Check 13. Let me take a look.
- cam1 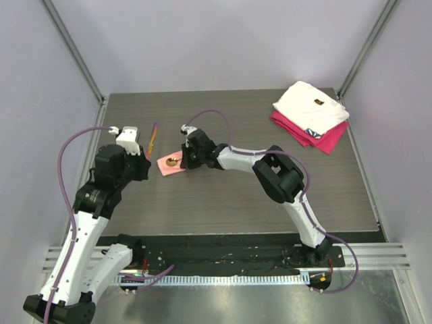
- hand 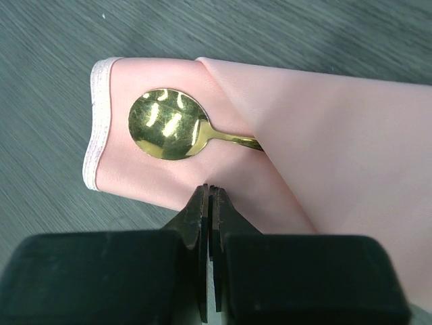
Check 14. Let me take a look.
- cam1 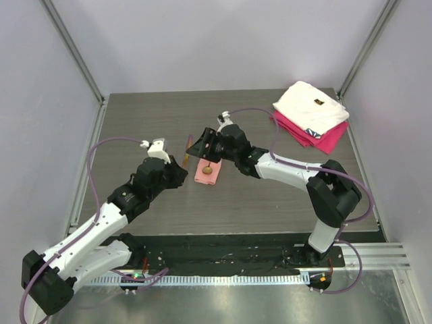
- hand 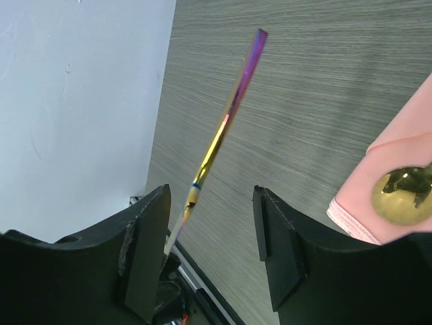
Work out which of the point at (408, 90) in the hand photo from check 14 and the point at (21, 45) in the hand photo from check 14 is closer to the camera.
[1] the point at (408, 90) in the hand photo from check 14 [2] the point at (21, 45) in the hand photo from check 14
[1]
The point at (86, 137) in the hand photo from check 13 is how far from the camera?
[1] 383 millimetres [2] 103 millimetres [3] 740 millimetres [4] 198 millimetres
[4]
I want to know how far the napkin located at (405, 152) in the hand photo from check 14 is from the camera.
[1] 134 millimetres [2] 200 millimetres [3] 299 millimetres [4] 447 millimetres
[2]
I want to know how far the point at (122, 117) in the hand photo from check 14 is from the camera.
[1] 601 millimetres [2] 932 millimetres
[1]
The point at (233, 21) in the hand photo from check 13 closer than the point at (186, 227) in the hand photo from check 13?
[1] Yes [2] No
[2]
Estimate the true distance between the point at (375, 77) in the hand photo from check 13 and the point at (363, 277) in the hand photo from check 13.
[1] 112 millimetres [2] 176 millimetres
[1]
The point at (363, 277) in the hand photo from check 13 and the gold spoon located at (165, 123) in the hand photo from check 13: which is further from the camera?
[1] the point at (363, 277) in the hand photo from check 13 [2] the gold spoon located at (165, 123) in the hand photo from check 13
[2]
